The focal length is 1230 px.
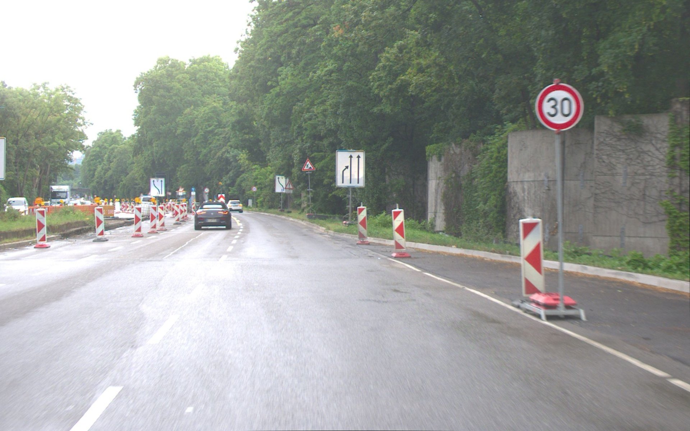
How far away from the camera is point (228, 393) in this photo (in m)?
9.76

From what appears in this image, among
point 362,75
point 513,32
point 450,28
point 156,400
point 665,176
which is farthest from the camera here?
point 362,75

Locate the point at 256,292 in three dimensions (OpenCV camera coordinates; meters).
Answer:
(-1.41, 1.32, 20.14)

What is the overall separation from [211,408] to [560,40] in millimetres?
24823

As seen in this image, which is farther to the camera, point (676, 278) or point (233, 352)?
point (676, 278)

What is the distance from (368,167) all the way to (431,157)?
44.9ft

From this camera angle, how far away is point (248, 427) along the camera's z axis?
8361 millimetres

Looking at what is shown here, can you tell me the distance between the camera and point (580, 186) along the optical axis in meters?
35.6

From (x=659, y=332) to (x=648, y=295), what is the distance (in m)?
5.57

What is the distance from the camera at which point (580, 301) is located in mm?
18637

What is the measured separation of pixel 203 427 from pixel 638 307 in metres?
10.7

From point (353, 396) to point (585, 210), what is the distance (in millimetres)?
26771

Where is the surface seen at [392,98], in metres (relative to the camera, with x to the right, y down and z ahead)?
(2.52, -5.70, 62.60)

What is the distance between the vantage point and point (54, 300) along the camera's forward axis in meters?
18.5

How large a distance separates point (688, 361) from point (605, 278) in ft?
40.1

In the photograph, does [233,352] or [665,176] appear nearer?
[233,352]

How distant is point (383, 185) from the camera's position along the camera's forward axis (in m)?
61.6

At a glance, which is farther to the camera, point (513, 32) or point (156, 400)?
point (513, 32)

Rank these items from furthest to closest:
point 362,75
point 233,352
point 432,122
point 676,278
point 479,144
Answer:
point 432,122, point 362,75, point 479,144, point 676,278, point 233,352

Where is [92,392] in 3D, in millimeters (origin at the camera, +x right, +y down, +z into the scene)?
(-1949, 1407, 9590)

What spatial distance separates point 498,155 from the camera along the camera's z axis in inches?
1890

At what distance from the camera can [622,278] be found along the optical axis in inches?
920

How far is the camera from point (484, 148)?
166 feet
